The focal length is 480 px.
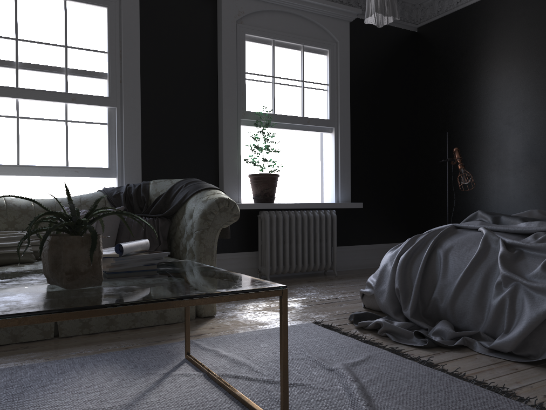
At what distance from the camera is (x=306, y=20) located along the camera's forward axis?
6113mm

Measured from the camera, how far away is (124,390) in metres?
2.23

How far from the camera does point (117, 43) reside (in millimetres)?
4937

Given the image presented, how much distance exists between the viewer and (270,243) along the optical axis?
561cm

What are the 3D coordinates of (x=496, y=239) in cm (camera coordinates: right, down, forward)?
(144, 22, 309)

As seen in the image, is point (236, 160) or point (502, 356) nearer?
point (502, 356)

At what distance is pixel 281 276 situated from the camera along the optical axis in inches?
234

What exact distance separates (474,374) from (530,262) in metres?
0.83

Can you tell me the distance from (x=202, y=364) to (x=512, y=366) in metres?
1.65

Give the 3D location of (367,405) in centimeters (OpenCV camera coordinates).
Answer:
(39, 83, 196)

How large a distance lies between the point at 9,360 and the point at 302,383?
1.70 meters

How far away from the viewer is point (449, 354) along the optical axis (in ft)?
9.02

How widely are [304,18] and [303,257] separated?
302cm

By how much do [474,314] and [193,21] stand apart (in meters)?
4.29

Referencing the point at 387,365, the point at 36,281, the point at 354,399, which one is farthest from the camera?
the point at 387,365

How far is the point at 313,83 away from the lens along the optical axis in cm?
617

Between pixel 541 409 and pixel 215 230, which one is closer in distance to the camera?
pixel 541 409

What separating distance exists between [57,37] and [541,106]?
5290mm

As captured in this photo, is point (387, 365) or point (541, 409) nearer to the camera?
point (541, 409)

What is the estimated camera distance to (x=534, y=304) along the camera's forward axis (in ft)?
8.61

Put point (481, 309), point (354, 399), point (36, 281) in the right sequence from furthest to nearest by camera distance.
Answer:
point (481, 309), point (354, 399), point (36, 281)

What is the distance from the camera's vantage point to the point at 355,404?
6.58 ft

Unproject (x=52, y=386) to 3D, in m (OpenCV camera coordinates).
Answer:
(-1.06, 0.87, 2.28)
